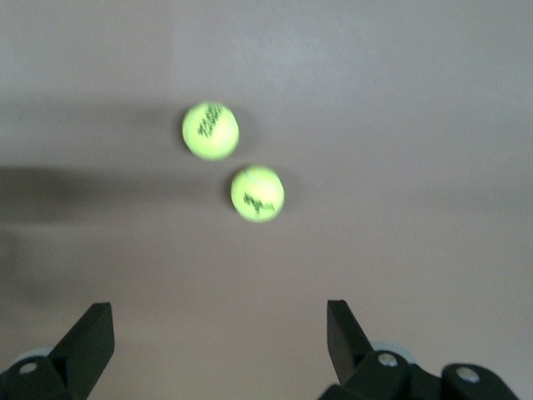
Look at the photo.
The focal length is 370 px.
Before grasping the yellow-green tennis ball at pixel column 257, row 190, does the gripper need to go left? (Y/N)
N
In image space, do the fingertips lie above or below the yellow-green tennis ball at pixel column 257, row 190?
below
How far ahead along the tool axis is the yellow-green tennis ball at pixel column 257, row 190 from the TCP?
0.284 m
